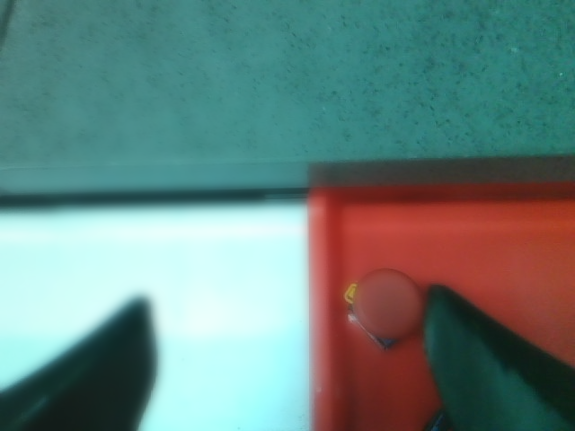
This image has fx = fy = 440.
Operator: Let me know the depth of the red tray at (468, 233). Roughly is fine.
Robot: 32 cm
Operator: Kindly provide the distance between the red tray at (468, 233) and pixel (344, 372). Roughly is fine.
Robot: 13 cm
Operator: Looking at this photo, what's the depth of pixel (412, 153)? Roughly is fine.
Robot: 25 cm
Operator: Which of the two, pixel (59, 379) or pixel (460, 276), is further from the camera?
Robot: pixel (460, 276)
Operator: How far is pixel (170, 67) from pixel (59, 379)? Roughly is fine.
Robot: 25 cm
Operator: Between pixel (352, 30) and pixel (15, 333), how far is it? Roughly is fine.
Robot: 33 cm
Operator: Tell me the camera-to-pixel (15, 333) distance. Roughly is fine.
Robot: 34 cm
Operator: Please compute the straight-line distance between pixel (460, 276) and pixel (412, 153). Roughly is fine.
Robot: 11 cm
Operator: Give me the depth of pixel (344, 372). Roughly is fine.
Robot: 30 cm
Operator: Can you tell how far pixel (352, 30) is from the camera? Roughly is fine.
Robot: 28 cm
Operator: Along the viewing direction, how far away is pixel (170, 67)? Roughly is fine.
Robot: 29 cm
